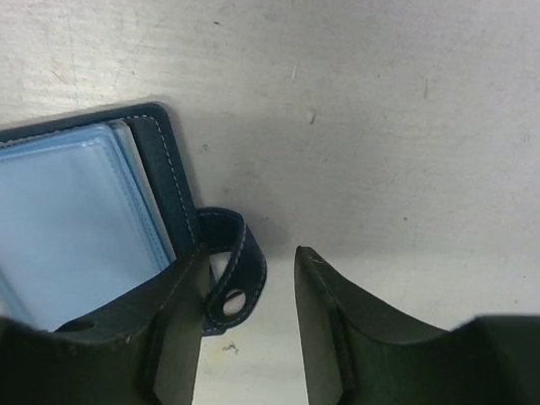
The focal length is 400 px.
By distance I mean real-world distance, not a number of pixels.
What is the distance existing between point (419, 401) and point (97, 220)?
113 millimetres

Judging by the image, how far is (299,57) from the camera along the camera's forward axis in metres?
0.123

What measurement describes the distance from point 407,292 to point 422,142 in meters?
0.073

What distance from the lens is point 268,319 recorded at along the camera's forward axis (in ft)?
0.593

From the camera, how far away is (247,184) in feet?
0.474

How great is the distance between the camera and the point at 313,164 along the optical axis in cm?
14.3

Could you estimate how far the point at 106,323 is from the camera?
0.238 ft

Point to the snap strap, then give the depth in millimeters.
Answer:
[236,268], 140 millimeters

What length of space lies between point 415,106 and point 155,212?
0.095 metres

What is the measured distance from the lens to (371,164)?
146 mm

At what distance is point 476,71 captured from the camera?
0.131 metres

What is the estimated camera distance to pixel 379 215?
15.7 centimetres

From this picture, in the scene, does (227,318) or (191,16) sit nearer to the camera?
(191,16)

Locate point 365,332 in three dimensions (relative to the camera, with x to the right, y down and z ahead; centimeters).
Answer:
(1.6, 2.2, 6.6)

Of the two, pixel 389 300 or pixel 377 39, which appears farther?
pixel 389 300

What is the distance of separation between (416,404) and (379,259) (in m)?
0.125

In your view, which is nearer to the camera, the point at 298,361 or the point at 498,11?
the point at 498,11

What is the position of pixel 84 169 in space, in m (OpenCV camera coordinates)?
(-0.057, -0.010, 0.121)
